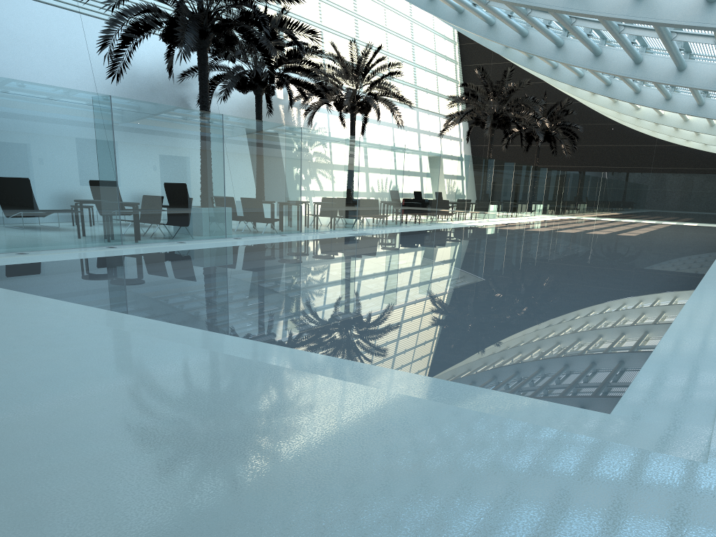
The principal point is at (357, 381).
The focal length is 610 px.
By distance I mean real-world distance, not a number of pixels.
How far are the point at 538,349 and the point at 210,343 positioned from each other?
9.20 ft

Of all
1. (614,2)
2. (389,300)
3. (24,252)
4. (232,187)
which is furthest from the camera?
(232,187)

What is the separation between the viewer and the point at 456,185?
24.3 m

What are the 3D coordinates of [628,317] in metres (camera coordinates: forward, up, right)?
(6.88, 0.72, 3.05)

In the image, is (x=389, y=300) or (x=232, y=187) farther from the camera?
(x=232, y=187)

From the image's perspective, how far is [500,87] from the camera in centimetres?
2792

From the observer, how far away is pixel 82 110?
10568 mm

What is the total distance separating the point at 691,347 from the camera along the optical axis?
5529 millimetres

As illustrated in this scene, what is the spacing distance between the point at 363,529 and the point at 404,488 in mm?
391

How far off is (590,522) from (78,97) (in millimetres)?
11258

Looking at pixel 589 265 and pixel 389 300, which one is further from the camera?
pixel 589 265

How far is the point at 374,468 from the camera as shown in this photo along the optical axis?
2.84 meters

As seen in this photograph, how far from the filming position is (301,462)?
2871 mm

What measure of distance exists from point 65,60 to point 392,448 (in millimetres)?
18770

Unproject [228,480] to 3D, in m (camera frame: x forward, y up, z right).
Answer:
(2.68, -0.43, -0.57)

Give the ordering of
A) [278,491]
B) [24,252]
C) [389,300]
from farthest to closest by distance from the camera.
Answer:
[24,252] → [389,300] → [278,491]

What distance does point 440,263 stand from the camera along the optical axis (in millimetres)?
11328

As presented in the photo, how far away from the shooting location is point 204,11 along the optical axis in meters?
13.7

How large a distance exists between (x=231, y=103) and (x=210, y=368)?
69.3 feet

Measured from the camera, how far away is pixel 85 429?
3146mm

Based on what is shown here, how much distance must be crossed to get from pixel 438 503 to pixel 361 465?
1.55 feet

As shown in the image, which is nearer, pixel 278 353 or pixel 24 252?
pixel 278 353

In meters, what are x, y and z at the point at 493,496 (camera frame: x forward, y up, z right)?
(2.62, -0.49, 0.58)
